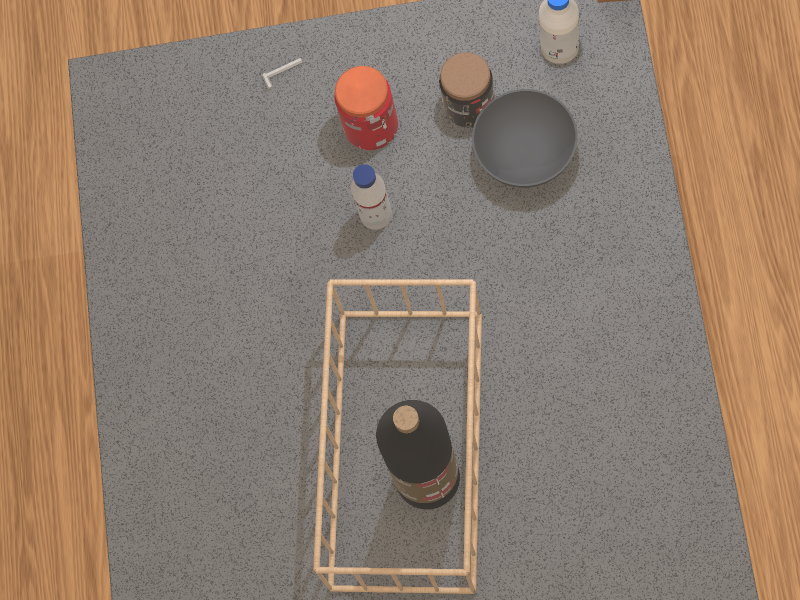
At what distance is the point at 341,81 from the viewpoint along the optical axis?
2.547m

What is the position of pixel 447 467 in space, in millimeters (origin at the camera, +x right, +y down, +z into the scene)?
(60, 212, 2336)

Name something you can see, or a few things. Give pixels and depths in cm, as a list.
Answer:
- hex key [277, 71]: 269.5 cm

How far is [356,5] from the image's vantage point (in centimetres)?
375.6

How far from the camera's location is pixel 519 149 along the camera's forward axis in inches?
103.20

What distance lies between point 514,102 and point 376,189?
10.19 inches

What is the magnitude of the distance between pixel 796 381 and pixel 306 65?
1230 mm

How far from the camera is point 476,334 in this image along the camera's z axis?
2.469 m

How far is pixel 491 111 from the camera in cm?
260.4

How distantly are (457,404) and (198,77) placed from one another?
63.2 cm

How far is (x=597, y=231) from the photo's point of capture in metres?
2.575

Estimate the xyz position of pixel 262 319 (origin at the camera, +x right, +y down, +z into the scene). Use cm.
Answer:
(-19.2, 2.7, 258.2)

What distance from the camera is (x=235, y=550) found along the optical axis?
248.0 centimetres

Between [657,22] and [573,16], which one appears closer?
[573,16]

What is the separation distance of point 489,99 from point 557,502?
57.2cm

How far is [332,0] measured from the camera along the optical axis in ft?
12.351

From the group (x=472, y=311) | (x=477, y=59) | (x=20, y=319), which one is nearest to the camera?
(x=472, y=311)

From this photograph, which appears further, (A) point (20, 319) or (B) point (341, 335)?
(A) point (20, 319)
